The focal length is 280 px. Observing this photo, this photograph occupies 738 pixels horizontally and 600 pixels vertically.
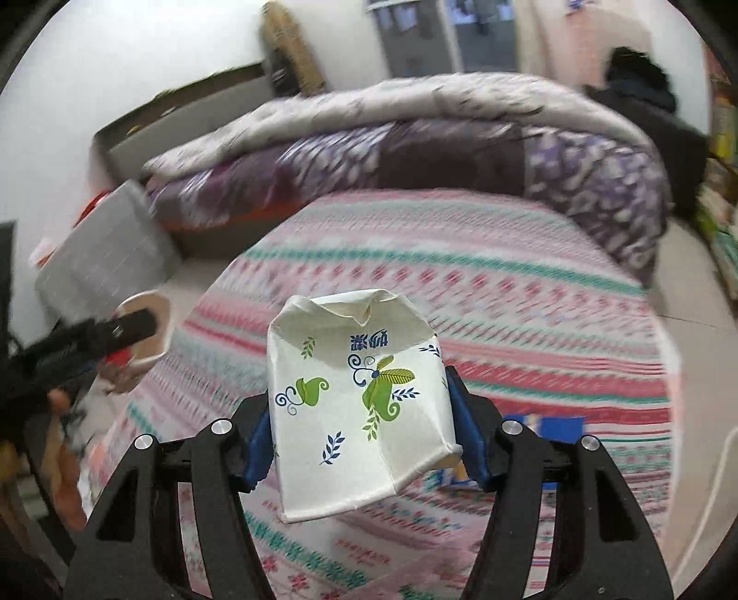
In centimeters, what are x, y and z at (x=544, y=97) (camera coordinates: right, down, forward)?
(35.7, -41.7, 38.2)

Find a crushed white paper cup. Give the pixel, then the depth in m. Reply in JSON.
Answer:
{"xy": [360, 406], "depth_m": 0.091}

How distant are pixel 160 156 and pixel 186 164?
1.396ft

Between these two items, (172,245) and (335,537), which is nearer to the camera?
(335,537)

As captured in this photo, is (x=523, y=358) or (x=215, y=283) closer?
(x=523, y=358)

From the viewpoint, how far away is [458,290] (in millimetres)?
283

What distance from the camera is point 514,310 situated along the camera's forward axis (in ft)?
0.821

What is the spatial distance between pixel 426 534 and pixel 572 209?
0.471 m

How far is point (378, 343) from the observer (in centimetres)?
10.4

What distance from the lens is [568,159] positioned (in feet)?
1.073

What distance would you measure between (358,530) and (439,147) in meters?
0.517

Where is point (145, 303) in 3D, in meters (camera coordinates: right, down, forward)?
(-0.150, 0.001, 0.147)

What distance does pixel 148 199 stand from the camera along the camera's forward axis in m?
0.981

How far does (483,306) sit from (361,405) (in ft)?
0.687

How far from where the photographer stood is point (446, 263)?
0.306 metres

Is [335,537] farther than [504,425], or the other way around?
[335,537]

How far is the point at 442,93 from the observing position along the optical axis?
43.8 cm

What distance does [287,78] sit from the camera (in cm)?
173.9
